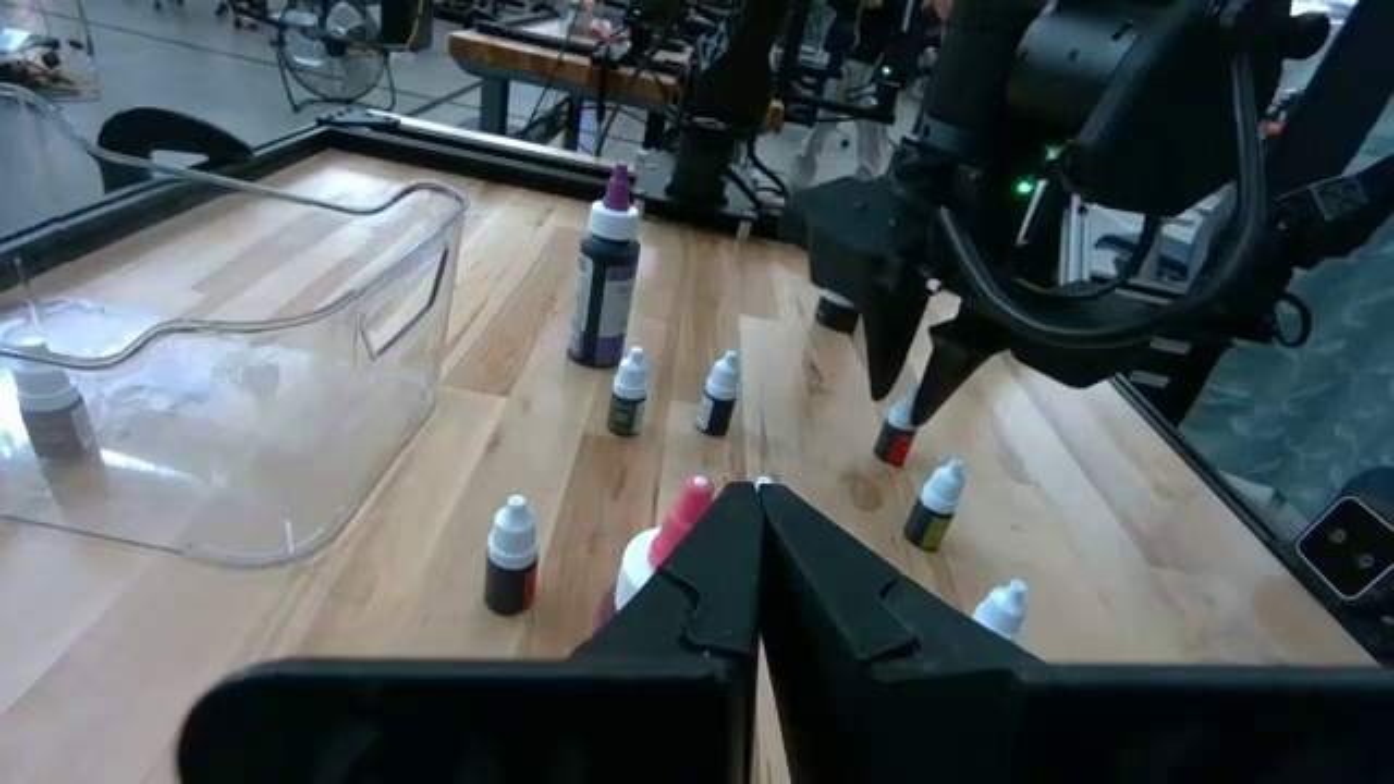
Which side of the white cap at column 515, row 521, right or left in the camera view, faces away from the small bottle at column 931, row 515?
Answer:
Left.
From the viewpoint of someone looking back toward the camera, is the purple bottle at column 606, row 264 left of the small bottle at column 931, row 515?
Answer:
No.
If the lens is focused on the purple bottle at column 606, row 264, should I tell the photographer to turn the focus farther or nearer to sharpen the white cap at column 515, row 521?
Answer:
Nearer.
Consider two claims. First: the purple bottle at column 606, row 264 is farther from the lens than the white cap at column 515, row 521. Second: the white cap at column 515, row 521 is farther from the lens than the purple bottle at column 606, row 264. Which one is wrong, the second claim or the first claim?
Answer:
The second claim.
